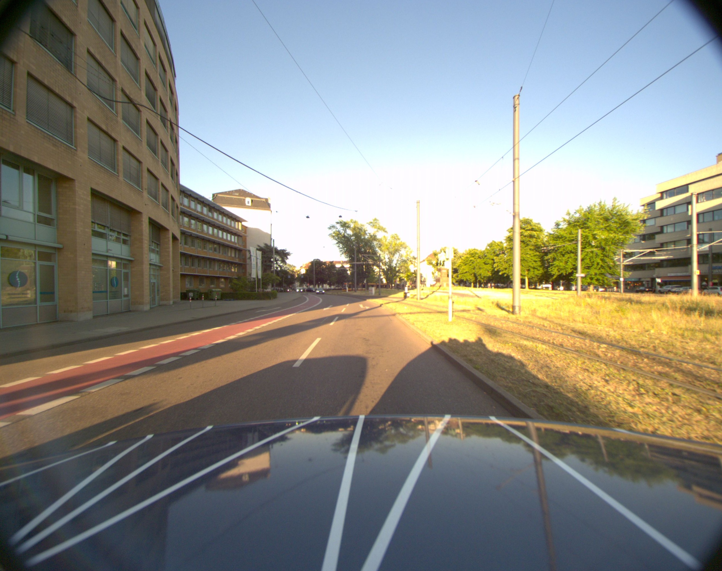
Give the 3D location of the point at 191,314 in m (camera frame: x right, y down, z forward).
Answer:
(-11.05, 1.70, 16.40)

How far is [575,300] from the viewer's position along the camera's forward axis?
66.3ft

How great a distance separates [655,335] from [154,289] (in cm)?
3096

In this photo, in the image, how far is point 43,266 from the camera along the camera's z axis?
11345 millimetres

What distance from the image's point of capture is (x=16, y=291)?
1029cm

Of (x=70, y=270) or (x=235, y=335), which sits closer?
(x=235, y=335)

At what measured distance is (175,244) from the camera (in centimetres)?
2723

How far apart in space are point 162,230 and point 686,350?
30994mm

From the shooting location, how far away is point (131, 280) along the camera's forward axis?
17.3 meters

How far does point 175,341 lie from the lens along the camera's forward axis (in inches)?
354

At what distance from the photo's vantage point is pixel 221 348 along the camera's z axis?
755 centimetres

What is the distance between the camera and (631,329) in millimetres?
9410

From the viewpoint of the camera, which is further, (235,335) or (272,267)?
(272,267)

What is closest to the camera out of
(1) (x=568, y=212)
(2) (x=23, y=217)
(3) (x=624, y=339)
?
(3) (x=624, y=339)

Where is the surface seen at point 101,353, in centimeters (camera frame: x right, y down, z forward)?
(-758, 190, 738)

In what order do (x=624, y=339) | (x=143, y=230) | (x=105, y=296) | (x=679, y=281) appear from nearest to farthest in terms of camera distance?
(x=624, y=339), (x=105, y=296), (x=143, y=230), (x=679, y=281)

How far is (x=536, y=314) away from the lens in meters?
14.0

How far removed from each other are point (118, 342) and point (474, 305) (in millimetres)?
20768

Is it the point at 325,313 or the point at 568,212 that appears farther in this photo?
the point at 568,212

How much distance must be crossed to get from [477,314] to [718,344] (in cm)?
860

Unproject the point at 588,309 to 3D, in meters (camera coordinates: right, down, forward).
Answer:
(15.16, 1.43, 17.01)

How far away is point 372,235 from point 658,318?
57.0 metres

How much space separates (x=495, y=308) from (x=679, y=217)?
72.0 metres
